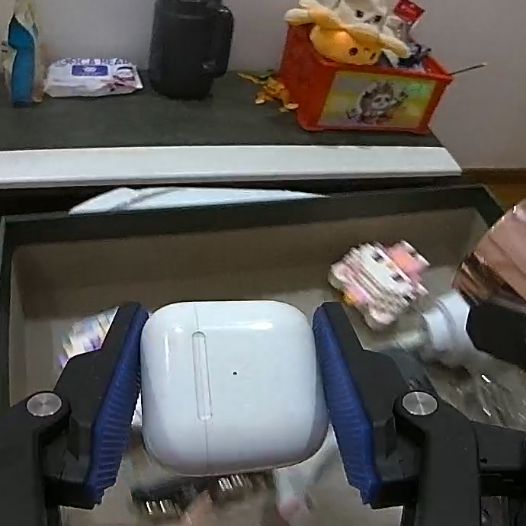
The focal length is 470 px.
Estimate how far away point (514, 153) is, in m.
1.58
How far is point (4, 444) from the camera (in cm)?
6.3
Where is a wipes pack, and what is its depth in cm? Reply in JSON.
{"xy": [94, 78], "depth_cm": 92.6}
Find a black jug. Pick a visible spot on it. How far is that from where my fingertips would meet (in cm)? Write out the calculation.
Where the fingertips would meet: pixel (225, 315), depth: about 13.1 cm
Black jug: pixel (189, 40), depth: about 86.2 cm
Ahead = object depth - fingertip depth = 86.2 - 13.1 = 73.1 cm
Right of the fingertips: about -7.0 cm
Down from the fingertips: about -32.6 cm
Total distance = sqrt(ahead^2 + right^2 + down^2) = sqrt(73.1^2 + (-7.0)^2 + (-32.6)^2) = 80.3 cm
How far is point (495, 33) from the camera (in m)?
1.17
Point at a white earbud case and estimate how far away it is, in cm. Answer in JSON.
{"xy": [235, 386], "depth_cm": 9.8}
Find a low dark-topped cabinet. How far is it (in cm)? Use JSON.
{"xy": [124, 127], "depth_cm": 86.5}
